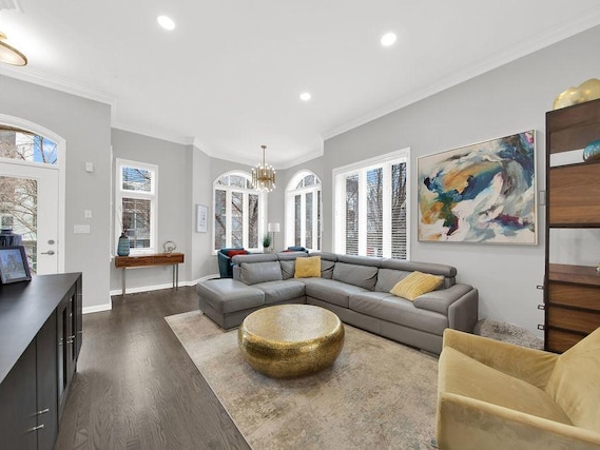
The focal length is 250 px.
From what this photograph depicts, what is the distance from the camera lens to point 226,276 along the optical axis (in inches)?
216

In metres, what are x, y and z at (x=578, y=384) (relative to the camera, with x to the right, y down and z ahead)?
(1.30, 0.74, 1.13)

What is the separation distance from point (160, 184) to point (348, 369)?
4.92 m

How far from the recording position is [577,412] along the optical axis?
107 cm

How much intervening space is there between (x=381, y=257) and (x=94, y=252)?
4.38m

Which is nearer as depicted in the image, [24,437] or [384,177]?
[24,437]

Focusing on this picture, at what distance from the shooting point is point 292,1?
2.13m

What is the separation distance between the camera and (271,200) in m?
7.36

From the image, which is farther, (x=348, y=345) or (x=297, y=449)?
(x=348, y=345)

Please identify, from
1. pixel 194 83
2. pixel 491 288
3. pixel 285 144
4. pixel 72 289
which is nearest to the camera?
pixel 72 289

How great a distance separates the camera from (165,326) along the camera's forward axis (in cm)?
323

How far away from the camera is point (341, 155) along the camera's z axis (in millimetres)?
4705

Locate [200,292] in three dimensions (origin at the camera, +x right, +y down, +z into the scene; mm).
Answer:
(-1357, 929, 3472)

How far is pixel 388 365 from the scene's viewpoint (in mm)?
2270

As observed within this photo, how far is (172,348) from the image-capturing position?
104 inches

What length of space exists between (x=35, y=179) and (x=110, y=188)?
773 millimetres

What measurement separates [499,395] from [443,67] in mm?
3353

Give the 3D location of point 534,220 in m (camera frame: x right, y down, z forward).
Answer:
(2.39, -0.04, 2.47)

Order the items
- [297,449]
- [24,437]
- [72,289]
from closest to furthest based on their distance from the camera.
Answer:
[24,437] → [297,449] → [72,289]

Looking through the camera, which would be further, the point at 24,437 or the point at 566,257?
the point at 566,257

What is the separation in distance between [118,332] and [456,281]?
415 centimetres

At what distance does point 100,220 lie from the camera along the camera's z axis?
3783mm

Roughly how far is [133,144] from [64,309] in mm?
4178
